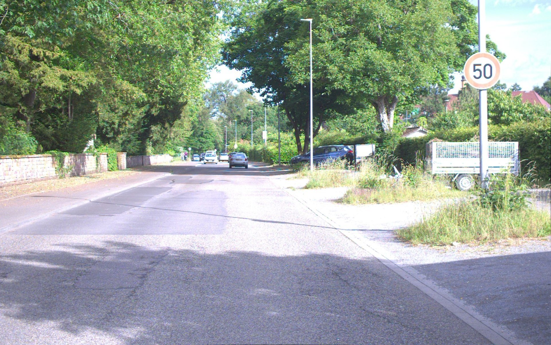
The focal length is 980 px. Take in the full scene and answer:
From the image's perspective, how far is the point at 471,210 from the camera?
15.4 m

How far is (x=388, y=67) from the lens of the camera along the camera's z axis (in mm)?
53713

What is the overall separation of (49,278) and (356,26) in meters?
45.3

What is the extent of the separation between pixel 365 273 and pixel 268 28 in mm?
59508

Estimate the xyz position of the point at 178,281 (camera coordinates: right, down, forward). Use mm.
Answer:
(-979, 1155, 10154)

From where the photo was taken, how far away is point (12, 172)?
126 ft

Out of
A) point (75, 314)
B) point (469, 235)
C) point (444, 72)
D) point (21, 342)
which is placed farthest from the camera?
point (444, 72)

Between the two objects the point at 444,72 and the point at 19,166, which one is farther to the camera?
the point at 444,72

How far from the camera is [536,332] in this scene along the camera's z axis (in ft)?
24.7

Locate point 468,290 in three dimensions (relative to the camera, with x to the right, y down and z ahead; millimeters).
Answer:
(1947, 1208, 9826)

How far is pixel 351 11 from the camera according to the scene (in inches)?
2119

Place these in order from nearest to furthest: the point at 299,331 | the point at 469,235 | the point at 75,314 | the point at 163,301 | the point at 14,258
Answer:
the point at 299,331 → the point at 75,314 → the point at 163,301 → the point at 14,258 → the point at 469,235

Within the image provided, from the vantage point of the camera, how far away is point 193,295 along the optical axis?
910 cm

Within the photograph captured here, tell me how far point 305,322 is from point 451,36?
47274 millimetres

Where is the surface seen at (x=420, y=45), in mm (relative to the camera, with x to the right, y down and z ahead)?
(7959, -6640, 53368)

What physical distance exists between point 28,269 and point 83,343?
14.1ft

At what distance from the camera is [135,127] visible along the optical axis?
2986 inches

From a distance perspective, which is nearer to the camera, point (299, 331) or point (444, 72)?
point (299, 331)

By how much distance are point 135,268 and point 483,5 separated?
53.9 meters

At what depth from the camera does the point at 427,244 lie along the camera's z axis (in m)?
14.2

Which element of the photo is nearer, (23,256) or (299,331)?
(299,331)

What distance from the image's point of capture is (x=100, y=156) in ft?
206

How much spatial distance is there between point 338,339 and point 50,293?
10.9 ft
